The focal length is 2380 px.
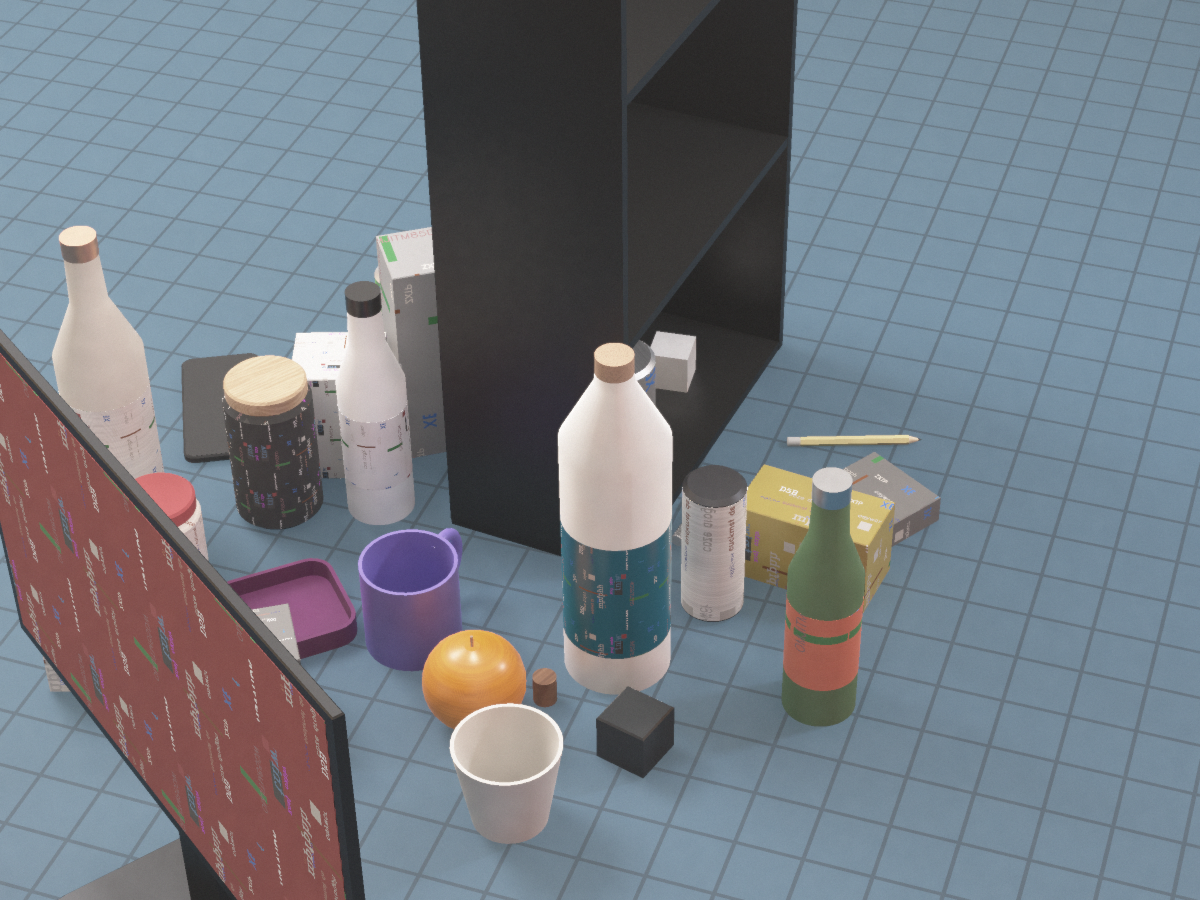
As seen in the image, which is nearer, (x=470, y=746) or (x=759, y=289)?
(x=470, y=746)

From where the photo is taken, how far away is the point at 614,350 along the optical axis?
5.859 ft

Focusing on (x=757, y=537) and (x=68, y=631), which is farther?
(x=757, y=537)

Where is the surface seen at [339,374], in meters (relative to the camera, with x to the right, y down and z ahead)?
(-0.223, -0.065, 2.037)

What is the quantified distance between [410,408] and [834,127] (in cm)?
72.1

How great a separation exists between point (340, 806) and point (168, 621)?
8.25 inches

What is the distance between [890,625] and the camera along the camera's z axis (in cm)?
200.2

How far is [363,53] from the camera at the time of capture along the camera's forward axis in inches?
109.25

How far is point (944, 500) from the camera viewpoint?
2.13 meters

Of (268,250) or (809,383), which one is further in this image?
(268,250)

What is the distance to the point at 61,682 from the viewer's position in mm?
1944

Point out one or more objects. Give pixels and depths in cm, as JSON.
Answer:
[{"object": "cylinder", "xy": [544, 687], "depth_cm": 191.7}, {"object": "bottle", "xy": [104, 361], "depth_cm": 197.5}]

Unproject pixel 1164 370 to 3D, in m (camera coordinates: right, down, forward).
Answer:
(0.539, -0.076, 2.276)

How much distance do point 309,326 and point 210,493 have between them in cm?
26.5

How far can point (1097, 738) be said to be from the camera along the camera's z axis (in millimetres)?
1896

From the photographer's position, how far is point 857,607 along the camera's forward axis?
72.64 inches

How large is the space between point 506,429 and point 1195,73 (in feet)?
3.65

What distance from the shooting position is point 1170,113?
104.24 inches
